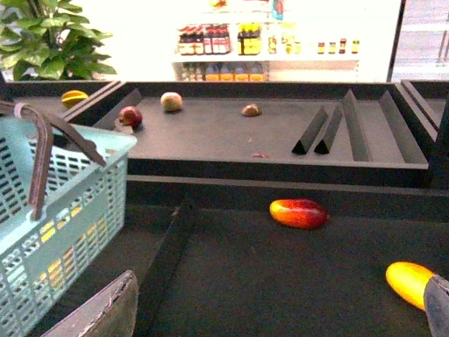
end effector lateral offset to the handle seen at (44, 120) = 25.6 centimeters left.
the handle seen at (44, 120) forward distance from tips along the approach axis = 33.1 centimeters.
